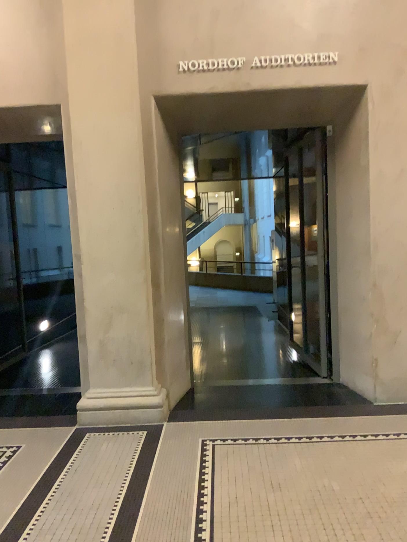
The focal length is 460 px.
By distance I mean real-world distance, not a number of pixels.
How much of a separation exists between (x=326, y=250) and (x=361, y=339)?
0.94 m

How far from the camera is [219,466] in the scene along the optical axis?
9.89 feet

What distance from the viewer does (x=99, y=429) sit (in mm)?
3697

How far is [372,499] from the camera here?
259cm

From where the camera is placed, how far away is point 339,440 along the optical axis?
331cm

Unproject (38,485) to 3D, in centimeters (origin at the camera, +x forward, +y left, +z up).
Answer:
(289, 102, -133)

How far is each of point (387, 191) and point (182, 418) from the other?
99.2 inches

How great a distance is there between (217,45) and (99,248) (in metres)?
1.94

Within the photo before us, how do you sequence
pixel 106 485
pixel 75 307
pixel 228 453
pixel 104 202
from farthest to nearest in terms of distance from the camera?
pixel 75 307, pixel 104 202, pixel 228 453, pixel 106 485

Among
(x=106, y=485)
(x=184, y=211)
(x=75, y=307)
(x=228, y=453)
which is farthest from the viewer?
(x=184, y=211)

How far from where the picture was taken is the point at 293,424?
11.6ft

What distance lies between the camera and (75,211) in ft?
12.5

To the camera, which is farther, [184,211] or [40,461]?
[184,211]

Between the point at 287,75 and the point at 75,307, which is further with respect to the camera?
the point at 75,307

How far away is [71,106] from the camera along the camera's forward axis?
3.70 meters

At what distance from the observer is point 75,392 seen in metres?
4.47

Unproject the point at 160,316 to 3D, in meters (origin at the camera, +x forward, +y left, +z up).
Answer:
(4.05, 0.37, -0.39)

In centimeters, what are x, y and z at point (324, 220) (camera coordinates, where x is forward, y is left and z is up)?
(456, -119, 50)

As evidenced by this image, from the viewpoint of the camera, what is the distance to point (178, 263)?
14.6 ft

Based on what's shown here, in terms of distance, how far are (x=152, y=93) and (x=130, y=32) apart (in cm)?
48

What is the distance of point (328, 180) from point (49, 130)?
2671 mm

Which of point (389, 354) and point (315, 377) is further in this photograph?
point (315, 377)

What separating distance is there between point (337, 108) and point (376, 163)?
64cm
